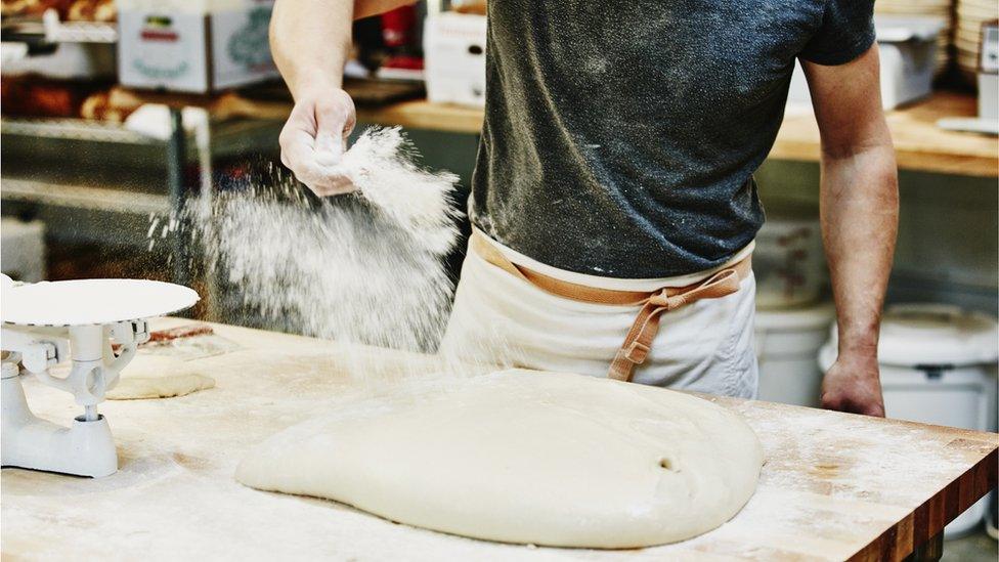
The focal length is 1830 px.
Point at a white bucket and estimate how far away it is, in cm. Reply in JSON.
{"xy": [791, 353], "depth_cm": 356.7}
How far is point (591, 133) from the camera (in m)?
2.326
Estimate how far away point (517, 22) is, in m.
2.361
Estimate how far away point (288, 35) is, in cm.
243.5
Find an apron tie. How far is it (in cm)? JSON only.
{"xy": [622, 297], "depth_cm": 234.4}
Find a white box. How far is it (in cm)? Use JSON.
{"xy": [896, 60], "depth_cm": 340.8}
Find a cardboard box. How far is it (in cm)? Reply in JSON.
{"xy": [454, 58], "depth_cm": 361.1}
